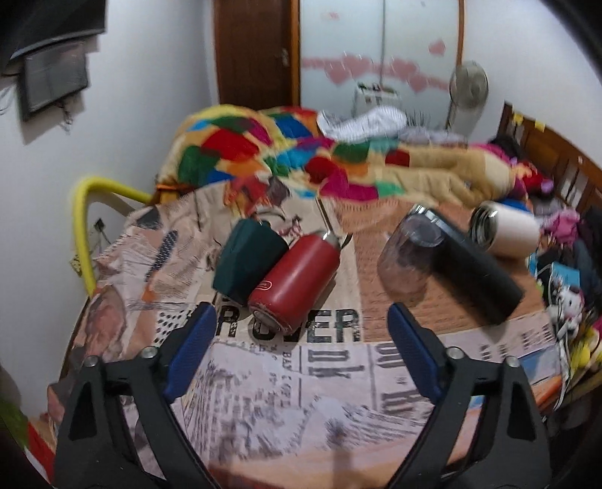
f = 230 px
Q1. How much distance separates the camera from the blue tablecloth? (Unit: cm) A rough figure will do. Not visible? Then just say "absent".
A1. absent

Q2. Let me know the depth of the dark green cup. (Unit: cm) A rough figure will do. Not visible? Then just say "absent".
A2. Close to 25 cm.

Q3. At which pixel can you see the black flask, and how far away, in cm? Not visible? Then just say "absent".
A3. (470, 267), 23 cm

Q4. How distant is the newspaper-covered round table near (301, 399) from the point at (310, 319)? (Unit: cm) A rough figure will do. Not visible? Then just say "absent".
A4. Just about 9 cm.

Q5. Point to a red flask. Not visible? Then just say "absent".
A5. (297, 278)

